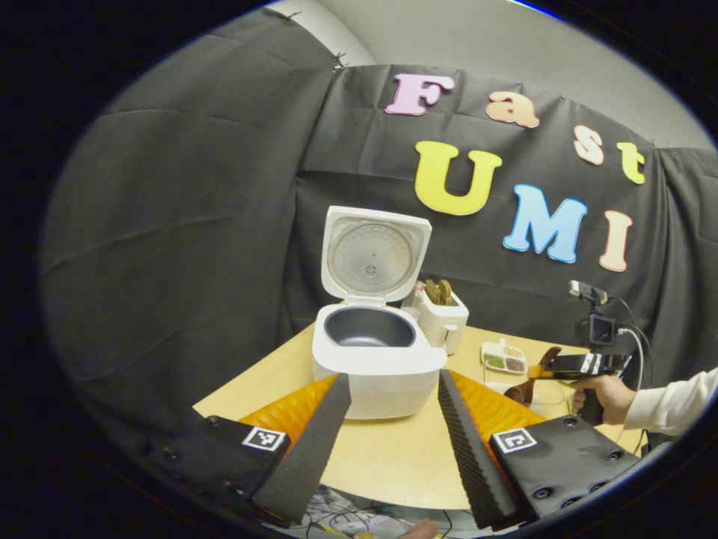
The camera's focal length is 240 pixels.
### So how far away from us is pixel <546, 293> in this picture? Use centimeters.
approx. 43.2 cm

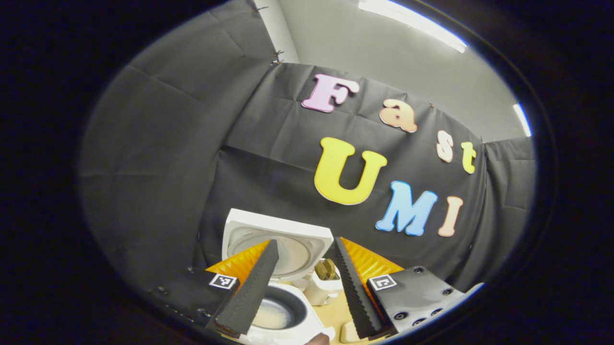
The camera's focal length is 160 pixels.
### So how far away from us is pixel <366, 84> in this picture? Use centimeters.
approx. 37.2 cm

